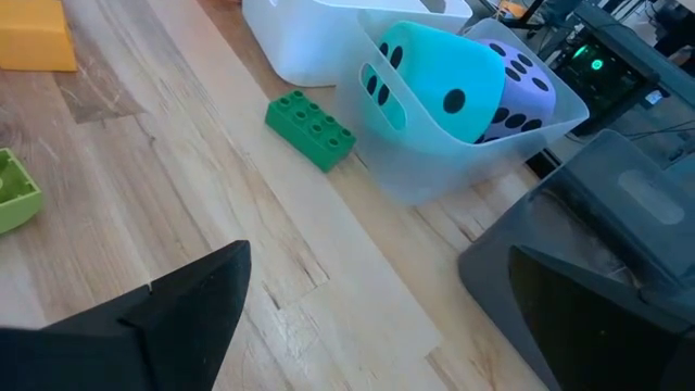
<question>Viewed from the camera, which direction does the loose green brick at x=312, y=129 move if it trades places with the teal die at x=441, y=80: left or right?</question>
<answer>right</answer>
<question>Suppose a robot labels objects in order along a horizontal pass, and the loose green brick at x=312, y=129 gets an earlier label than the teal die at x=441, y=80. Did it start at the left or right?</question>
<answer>left</answer>
